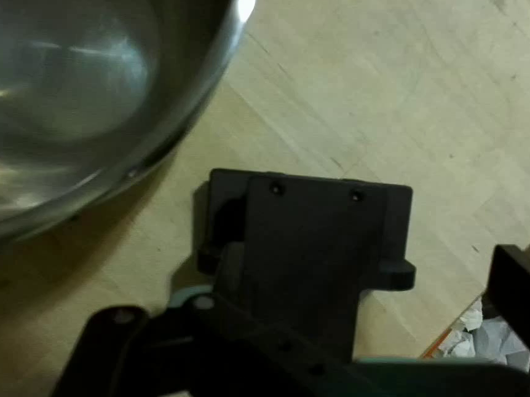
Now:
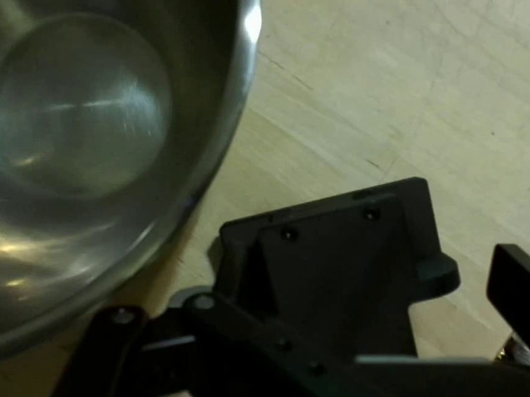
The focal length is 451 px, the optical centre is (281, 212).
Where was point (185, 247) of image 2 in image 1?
[144, 208]
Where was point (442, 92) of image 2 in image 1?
[413, 108]
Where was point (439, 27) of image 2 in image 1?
[422, 48]
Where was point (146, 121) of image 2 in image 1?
[130, 78]
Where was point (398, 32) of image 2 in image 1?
[384, 44]
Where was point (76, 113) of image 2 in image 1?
[61, 55]
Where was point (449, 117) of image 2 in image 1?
[414, 132]
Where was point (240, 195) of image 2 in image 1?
[205, 166]
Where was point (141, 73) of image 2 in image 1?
[132, 29]
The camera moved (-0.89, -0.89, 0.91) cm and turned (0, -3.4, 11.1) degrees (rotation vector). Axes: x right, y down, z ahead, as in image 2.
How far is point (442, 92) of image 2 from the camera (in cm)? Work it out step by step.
In image 1: (413, 108)
Lens distortion: small
With the camera's turn undone = (413, 108) rotated by (0, 3.4, -11.1) degrees = (419, 80)
Parallax in x = 419 - 442 = -23 px
Pixels from centre = 419 - 281 = 138 px
Depth = (focal length × move right - pixels from centre × move ahead) / parallax = (451 × (-0.89) - 138 × 0.91) / (-23) = (-401.39 - 125.58) / (-23) = -526.97 / (-23) = 22.9 cm
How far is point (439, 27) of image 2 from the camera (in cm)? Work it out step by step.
In image 1: (422, 48)
Lens distortion: small
With the camera's turn undone = (422, 48) rotated by (0, 3.4, -11.1) degrees = (417, 18)
Parallax in x = 417 - 439 = -22 px
Pixels from centre = 417 - 281 = 136 px
Depth = (focal length × move right - pixels from centre × move ahead) / parallax = (451 × (-0.89) - 136 × 0.91) / (-22) = (-401.39 - 123.76) / (-22) = -525.15 / (-22) = 23.9 cm
